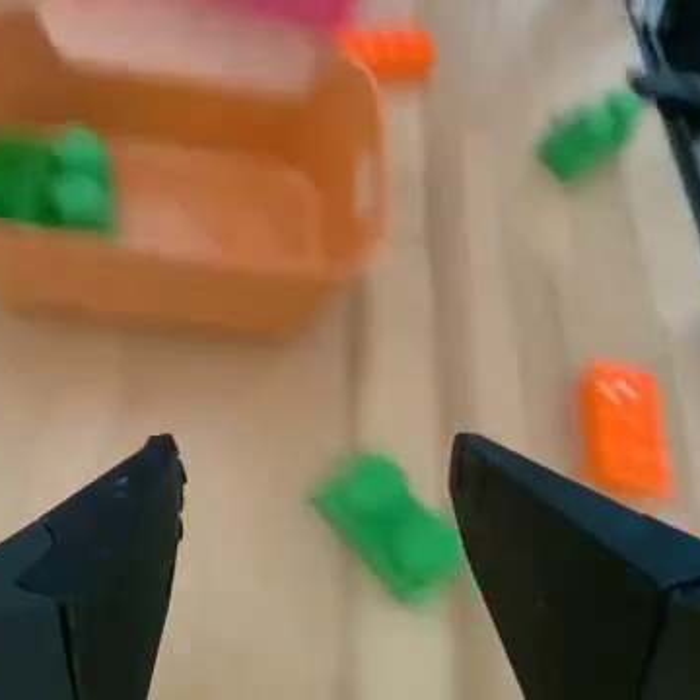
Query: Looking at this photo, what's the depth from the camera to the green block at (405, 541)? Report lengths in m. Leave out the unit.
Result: 0.252
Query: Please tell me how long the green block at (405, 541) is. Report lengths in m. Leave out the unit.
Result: 0.060
